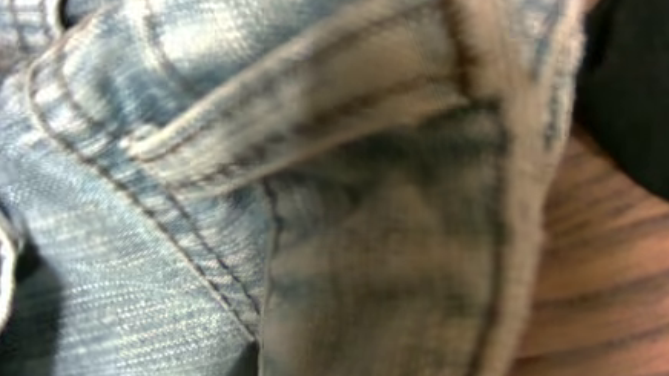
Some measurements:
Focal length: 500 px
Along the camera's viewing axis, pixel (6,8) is 10.7 cm out.
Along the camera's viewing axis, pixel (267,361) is 8.2 cm out.
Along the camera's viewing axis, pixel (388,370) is 8.1 cm out.
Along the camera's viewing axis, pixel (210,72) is 9.4 cm out.
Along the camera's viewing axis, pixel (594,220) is 9.6 cm out.
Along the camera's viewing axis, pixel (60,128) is 10.2 cm out.
